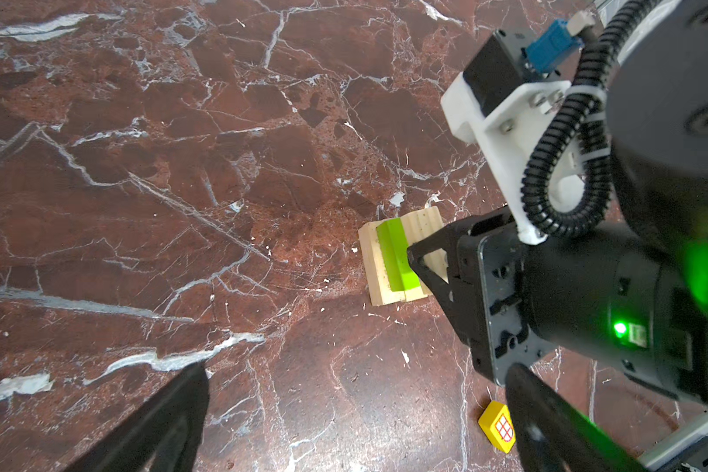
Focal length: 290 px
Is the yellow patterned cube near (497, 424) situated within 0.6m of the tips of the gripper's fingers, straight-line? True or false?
true
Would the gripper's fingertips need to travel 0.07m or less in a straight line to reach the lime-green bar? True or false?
false
